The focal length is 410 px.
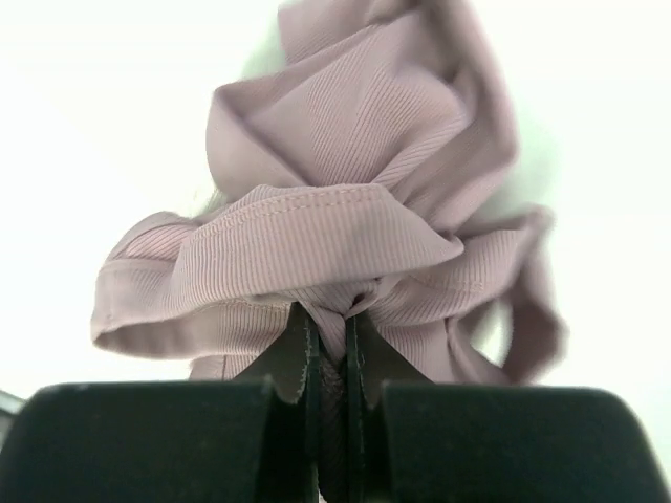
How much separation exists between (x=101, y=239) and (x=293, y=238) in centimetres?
17.5

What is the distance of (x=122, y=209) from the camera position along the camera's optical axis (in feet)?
0.73

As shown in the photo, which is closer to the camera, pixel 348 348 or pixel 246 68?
pixel 348 348

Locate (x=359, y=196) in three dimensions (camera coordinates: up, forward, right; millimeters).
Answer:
(15, 101, 5)

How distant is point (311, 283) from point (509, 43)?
0.593 feet

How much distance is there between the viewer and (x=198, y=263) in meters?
0.11

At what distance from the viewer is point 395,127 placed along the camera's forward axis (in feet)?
0.45

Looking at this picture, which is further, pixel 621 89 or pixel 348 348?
pixel 621 89

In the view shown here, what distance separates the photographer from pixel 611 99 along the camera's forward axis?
0.21m

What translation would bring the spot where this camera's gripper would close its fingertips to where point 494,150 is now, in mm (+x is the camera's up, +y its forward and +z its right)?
(61, 13, 63)

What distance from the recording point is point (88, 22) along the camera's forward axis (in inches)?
8.00

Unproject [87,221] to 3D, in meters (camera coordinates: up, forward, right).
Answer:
(0.019, 0.224, -0.139)

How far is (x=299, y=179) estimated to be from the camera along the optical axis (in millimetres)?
140

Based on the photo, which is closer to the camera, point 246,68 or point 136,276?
point 136,276

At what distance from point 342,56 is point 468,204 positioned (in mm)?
72

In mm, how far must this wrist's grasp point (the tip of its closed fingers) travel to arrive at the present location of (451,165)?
70

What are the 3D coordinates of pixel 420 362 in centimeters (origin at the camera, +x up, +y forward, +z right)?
(-3.4, 13.2, 2.6)

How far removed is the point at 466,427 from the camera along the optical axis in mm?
31

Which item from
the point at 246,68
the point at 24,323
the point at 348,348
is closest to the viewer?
the point at 348,348

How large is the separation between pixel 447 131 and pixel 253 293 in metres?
0.09

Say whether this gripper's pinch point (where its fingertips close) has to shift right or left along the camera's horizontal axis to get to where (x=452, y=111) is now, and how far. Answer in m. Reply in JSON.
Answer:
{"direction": "right", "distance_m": 0.042}

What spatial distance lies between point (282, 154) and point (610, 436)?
5.11 inches

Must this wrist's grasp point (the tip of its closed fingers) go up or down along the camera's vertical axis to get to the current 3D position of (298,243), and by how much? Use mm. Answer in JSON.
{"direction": "up", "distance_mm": 22}

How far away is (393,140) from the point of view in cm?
13.8

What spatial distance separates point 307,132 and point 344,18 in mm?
58

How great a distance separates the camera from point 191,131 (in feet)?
0.70

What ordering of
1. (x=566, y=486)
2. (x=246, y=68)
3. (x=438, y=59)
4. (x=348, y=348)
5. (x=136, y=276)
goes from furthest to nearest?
(x=246, y=68)
(x=438, y=59)
(x=136, y=276)
(x=348, y=348)
(x=566, y=486)
